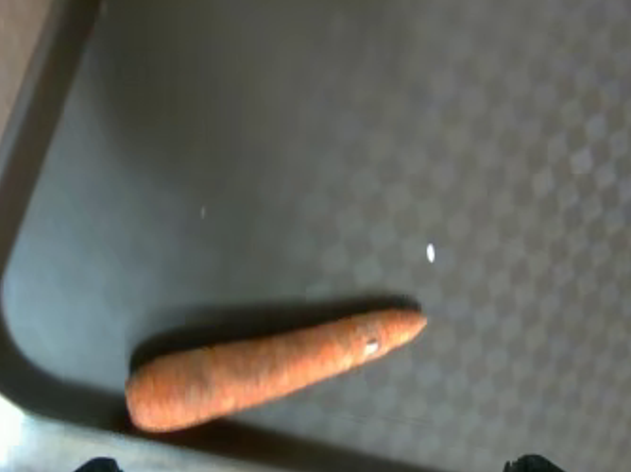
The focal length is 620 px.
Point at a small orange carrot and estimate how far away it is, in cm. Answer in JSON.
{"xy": [203, 384], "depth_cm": 22.9}
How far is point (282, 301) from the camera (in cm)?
26.1
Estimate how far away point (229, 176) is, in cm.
24.2
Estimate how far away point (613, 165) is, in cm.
30.9
